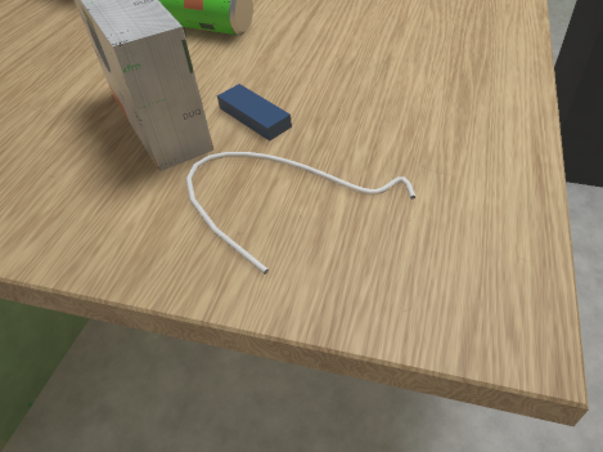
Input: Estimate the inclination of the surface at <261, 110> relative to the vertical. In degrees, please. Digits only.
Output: 90
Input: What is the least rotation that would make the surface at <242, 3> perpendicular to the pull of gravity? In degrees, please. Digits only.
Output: 89
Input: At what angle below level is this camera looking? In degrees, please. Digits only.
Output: 49
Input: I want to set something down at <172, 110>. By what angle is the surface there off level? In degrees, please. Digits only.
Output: 90
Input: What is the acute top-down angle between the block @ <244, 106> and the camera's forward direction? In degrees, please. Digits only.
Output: 39
